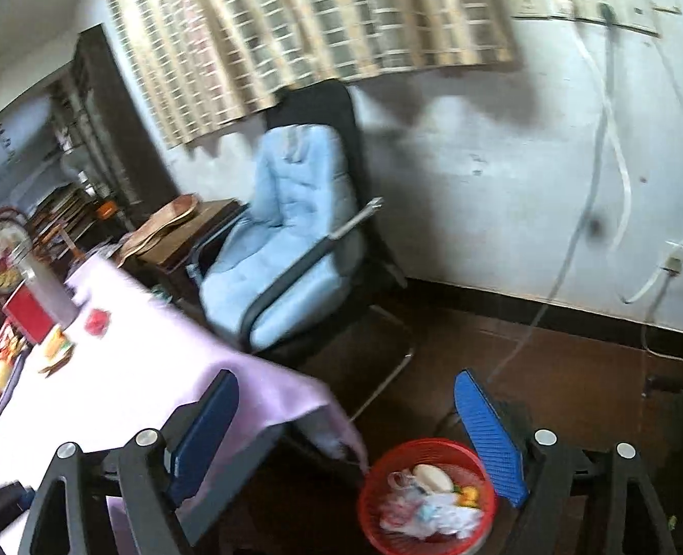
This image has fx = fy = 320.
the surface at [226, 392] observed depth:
99 mm
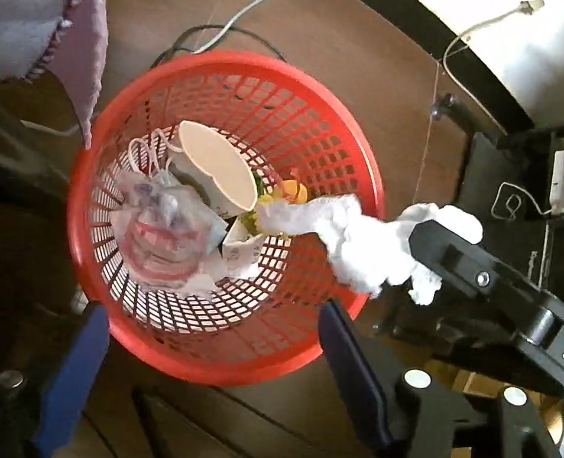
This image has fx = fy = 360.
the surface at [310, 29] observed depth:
740 mm
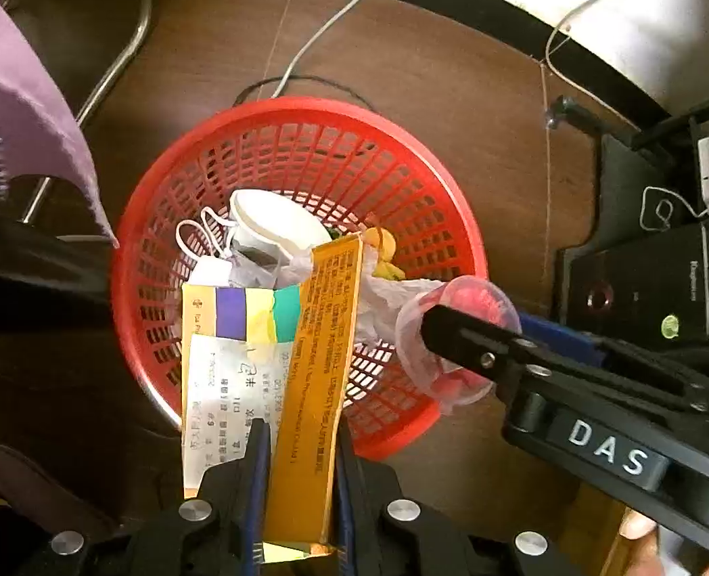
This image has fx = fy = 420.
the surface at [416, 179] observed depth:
254 mm
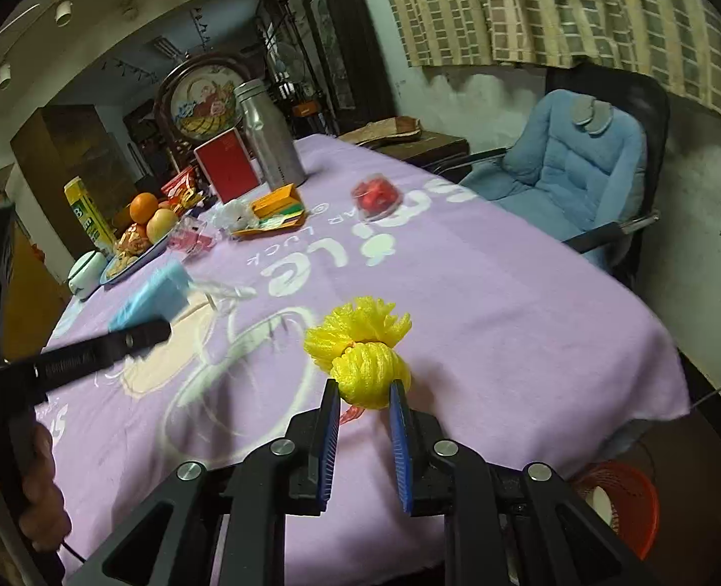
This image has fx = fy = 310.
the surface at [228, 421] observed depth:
193 mm
